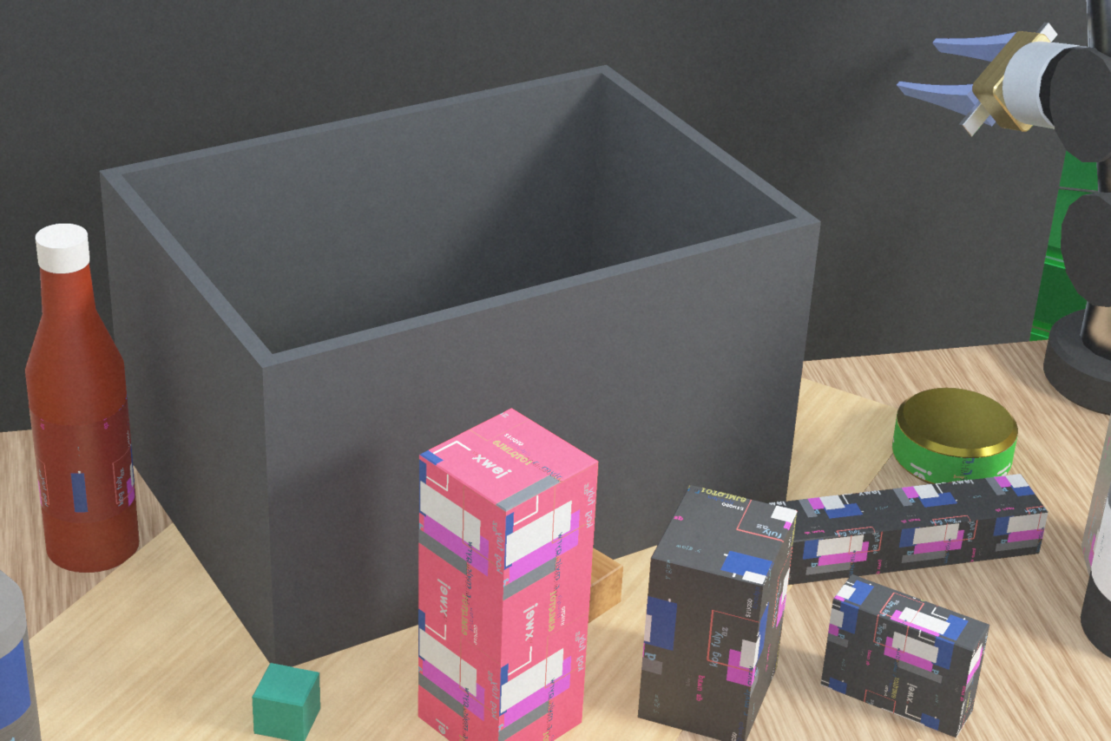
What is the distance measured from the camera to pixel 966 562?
137.5cm

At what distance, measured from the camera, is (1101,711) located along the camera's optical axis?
4.131ft

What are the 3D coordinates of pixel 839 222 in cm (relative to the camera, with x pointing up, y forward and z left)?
(13.2, 184.9, -25.4)

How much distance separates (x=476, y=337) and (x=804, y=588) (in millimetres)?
298

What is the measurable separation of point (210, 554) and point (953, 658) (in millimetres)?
468

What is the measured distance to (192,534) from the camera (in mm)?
1344

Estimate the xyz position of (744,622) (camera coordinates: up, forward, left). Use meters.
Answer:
(-0.142, 1.170, -0.107)

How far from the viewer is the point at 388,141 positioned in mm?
1414

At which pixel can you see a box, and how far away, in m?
(914, 527), 1.346 m

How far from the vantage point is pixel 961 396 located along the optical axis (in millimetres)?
1482

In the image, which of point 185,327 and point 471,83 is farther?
point 471,83

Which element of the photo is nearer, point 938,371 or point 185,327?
point 185,327

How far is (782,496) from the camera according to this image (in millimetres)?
1420

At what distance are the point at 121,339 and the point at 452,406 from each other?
10.91 inches

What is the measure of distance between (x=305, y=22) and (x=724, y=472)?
0.529 meters

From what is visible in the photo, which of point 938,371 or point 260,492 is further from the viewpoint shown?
point 938,371

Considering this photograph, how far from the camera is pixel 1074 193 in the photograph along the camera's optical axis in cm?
239.0

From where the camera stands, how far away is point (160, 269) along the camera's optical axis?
126.1 cm
